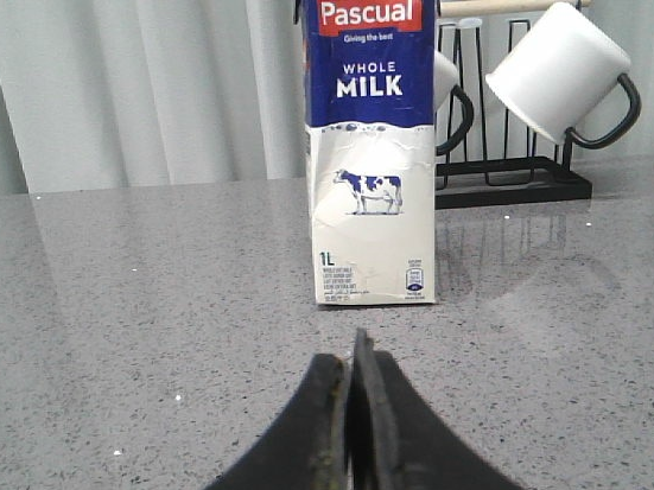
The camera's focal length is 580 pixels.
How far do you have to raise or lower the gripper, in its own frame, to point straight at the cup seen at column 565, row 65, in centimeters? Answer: Shift 5.3 centimeters up.
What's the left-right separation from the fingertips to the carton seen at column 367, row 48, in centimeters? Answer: Estimate: 1.4 centimeters to the right.
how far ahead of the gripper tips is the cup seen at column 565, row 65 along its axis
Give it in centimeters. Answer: Looks like 40.6 centimeters.
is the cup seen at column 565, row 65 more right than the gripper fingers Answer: yes
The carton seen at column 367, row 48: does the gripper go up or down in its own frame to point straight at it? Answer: Go up.
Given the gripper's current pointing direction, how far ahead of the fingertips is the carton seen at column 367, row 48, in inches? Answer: Roughly 9.1 inches.
